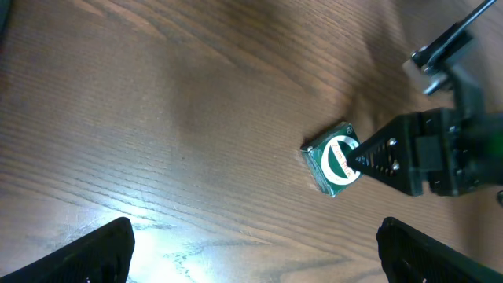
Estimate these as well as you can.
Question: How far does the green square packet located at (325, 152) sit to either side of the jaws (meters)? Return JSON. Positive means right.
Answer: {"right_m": 0.080}

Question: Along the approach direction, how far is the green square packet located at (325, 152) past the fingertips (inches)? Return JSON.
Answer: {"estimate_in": 7.0}

